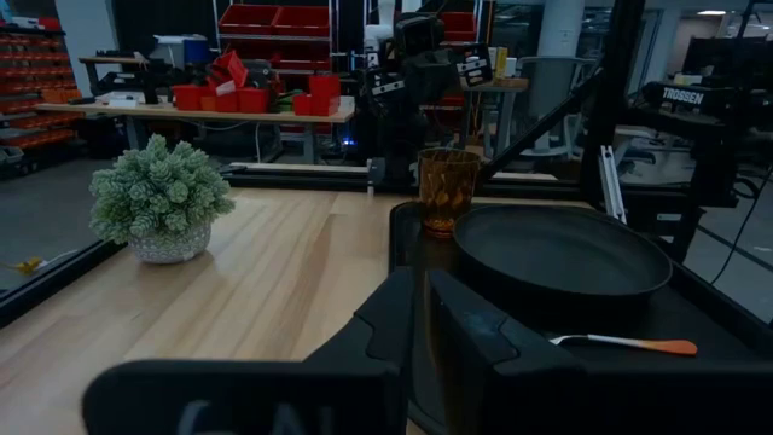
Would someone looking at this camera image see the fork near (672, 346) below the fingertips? Yes.
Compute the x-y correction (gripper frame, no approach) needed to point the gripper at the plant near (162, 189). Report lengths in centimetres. 25.5 centimetres to the left; 5.4 centimetres down.
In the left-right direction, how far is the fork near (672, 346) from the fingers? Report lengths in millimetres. 251 millimetres to the right.
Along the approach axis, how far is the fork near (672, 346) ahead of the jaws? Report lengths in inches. About 8.0 inches.
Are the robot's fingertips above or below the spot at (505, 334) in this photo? Above.
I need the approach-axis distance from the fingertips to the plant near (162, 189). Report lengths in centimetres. About 30.5 centimetres.
